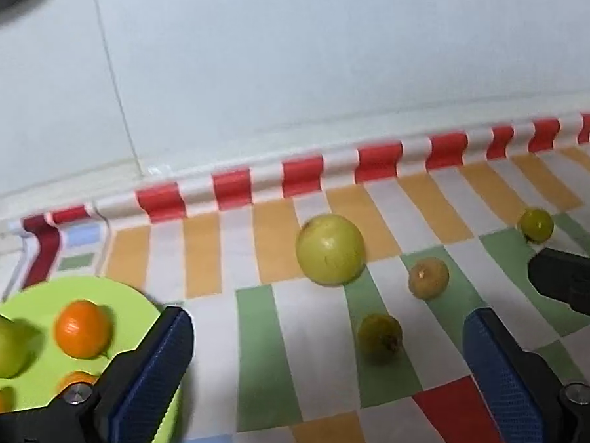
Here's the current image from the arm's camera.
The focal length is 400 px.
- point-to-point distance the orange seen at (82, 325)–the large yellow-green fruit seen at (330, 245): 6.9 inches
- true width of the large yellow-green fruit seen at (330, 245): 1.8 inches
